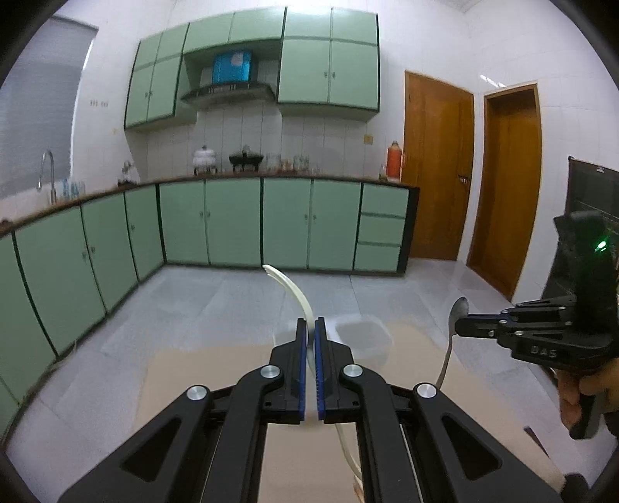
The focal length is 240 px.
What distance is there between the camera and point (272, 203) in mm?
1675

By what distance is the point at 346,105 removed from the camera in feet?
4.80

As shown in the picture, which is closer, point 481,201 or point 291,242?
point 291,242

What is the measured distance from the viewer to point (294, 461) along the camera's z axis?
0.708 ft

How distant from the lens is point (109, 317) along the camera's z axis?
1.09 meters

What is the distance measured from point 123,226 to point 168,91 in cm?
123.3

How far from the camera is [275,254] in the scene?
1.83 meters

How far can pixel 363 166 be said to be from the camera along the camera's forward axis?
2.05 meters

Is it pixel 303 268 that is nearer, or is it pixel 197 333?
pixel 197 333

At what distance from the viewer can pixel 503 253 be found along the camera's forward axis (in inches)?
70.55

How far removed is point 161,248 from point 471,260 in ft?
10.38

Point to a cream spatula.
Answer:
[294, 290]

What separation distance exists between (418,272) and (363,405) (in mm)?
2213

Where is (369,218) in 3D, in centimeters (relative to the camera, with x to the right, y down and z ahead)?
(45.1, -33.4, 170.8)

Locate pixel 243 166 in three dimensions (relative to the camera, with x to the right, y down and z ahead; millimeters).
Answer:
(-541, -807, 1807)

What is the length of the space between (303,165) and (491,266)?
84.65 inches

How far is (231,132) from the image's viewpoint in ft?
6.32

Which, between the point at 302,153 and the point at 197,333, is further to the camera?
the point at 302,153
